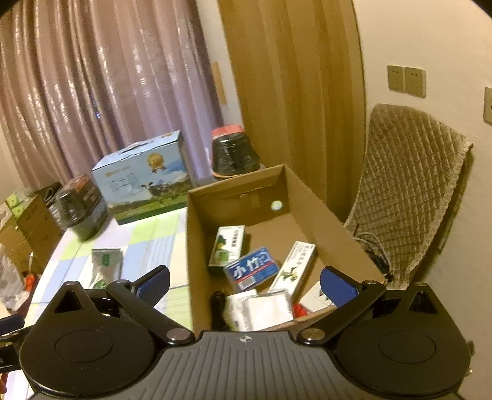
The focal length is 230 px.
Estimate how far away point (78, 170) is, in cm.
138.9
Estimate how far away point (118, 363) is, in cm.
4.0
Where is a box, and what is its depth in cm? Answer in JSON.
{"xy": [309, 200], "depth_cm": 38.7}
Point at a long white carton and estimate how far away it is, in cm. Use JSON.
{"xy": [293, 271], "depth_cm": 37.3}
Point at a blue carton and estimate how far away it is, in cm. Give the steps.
Pixel: (250, 271)
Opposite edges: (230, 282), (273, 258)
Size in the image = sqrt((273 - 230)^2 + (282 - 258)^2) = 49 px
Actual size: about 8.4 cm
Distance from the camera = focal length * actual size / size in the image = 230 * 8.4 / 49 = 39.4 cm
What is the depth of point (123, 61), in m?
1.13
